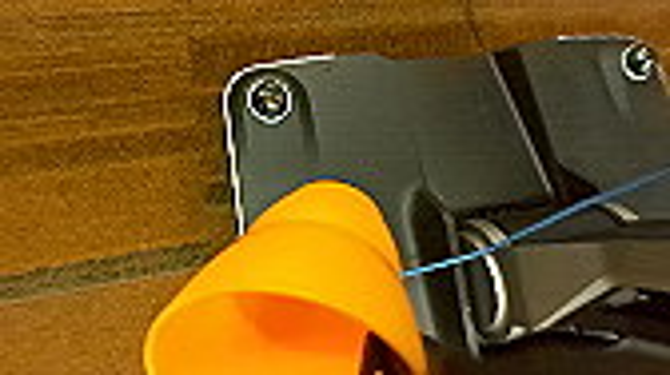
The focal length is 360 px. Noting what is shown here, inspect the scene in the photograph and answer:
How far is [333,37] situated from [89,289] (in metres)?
0.675

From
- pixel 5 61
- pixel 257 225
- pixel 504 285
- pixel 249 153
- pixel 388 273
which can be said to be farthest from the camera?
pixel 5 61

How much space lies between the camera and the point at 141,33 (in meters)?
0.626

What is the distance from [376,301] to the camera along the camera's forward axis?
9.4 centimetres

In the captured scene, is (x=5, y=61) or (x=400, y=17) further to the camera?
(x=400, y=17)

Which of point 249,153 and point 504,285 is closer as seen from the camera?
point 504,285

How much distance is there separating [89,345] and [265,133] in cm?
53.6

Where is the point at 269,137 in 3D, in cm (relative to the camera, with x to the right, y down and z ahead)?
(-7.9, -6.0, 43.5)

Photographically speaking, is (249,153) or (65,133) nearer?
(249,153)

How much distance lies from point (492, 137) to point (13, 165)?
2.705 feet

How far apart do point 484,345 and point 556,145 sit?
0.290m

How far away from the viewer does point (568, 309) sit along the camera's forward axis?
0.295m

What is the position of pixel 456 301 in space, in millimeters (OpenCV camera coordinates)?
(129, 120, 383)

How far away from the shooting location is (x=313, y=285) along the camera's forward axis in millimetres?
91

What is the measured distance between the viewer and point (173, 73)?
63.7 centimetres

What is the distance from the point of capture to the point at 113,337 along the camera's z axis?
65.5 centimetres

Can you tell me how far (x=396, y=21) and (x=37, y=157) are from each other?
2.539 ft

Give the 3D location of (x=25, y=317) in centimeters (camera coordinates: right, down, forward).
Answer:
(-53.7, 22.6, 62.8)

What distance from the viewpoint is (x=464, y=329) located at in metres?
0.376

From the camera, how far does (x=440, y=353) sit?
85 millimetres

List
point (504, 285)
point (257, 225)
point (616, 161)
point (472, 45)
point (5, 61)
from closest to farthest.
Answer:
point (257, 225) → point (504, 285) → point (616, 161) → point (5, 61) → point (472, 45)

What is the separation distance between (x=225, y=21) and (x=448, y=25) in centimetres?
48.8

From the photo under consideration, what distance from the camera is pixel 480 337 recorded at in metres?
0.369
